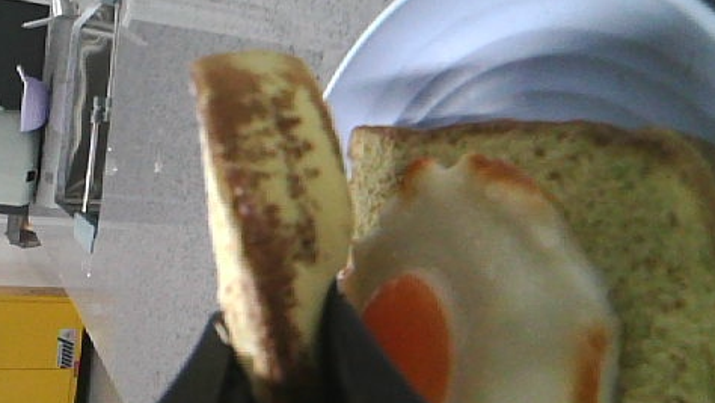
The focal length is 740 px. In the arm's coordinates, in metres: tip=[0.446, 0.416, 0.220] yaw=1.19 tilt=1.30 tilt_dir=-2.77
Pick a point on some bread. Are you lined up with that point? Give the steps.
Bread: at (652, 199)
Spot straight below the gripper: (591, 380)
Error right in the picture: about 0.017 m
Error up in the picture: about 0.030 m
Picture right, in the arm's axes = (cos(yaw), sin(yaw)) = (cos(1.19), sin(1.19)) = (0.372, 0.928)
Picture up, in the arm's axes = (-sin(yaw), cos(yaw)) = (-0.928, 0.372)
Move = error right * picture right + error up * picture up = 0.017 * (0.372, 0.928) + 0.030 * (-0.928, 0.372) = (-0.022, 0.027) m
Target = tip + move = (0.446, 0.416) + (-0.022, 0.027) = (0.424, 0.443) m
Length of the move = sqrt((-0.022)^2 + 0.027^2) = 0.035 m
Lined up (within 0.02 m)? 0.035 >= 0.02, so no
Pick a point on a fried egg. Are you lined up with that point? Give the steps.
Fried egg: at (474, 284)
Spot straight below the gripper: (591, 380)
Error right in the picture: about -0.026 m
Error up in the picture: about 0.024 m
Picture right, in the arm's axes = (cos(yaw), sin(yaw)) = (cos(1.19), sin(1.19)) = (0.372, 0.928)
Picture up, in the arm's axes = (-sin(yaw), cos(yaw)) = (-0.928, 0.372)
Move = error right * picture right + error up * picture up = -0.026 * (0.372, 0.928) + 0.024 * (-0.928, 0.372) = (-0.032, -0.015) m
Target = tip + move = (0.446, 0.416) + (-0.032, -0.015) = (0.414, 0.401) m
Length of the move = sqrt((-0.032)^2 + (-0.015)^2) = 0.035 m
Lined up (within 0.02 m)? 0.035 >= 0.02, so no
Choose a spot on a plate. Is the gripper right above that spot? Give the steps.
Plate: at (521, 30)
Spot straight below the gripper: (591, 380)
Error right in the picture: about -0.024 m
Error up in the picture: about 0.096 m
Picture right, in the arm's axes = (cos(yaw), sin(yaw)) = (cos(1.19), sin(1.19)) = (0.372, 0.928)
Picture up, in the arm's axes = (-sin(yaw), cos(yaw)) = (-0.928, 0.372)
Move = error right * picture right + error up * picture up = -0.024 * (0.372, 0.928) + 0.096 * (-0.928, 0.372) = (-0.098, 0.013) m
Target = tip + move = (0.446, 0.416) + (-0.098, 0.013) = (0.348, 0.429) m
Length of the move = sqrt((-0.098)^2 + 0.013^2) = 0.099 m
Lined up (within 0.02 m)? 0.099 >= 0.02, so no
